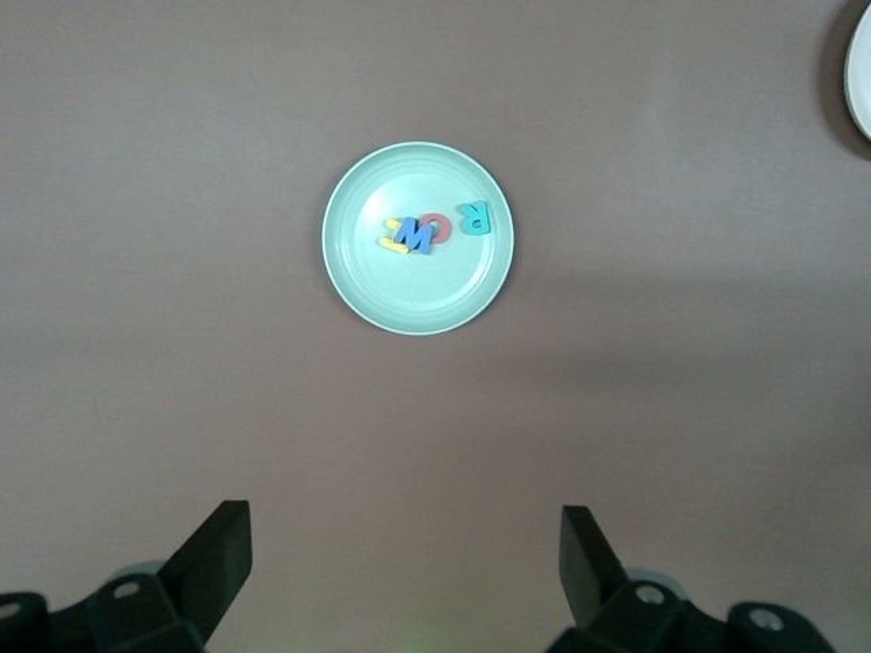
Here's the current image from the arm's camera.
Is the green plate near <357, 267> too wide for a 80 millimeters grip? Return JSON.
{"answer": true}
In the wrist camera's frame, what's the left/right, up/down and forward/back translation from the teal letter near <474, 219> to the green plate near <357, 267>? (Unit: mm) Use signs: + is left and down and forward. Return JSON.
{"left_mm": 125, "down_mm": 50, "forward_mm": 8}
